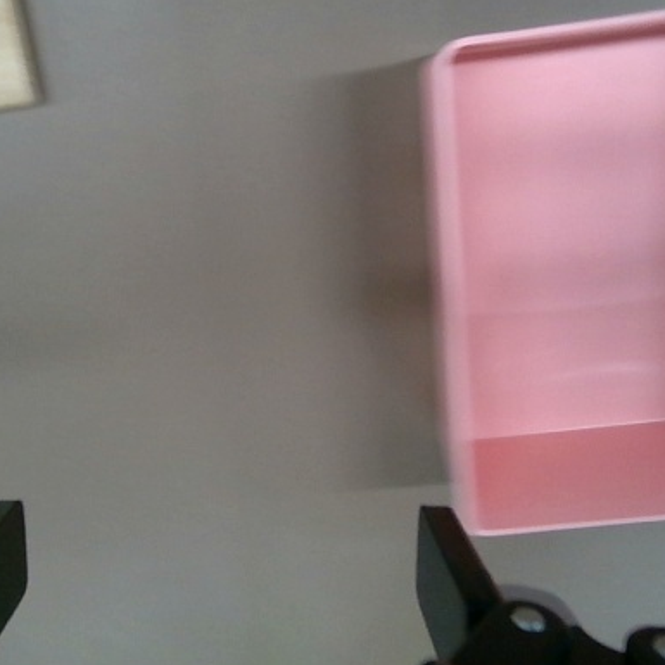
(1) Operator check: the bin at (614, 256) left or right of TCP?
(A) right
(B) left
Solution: A
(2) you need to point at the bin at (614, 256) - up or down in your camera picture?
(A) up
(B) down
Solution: A
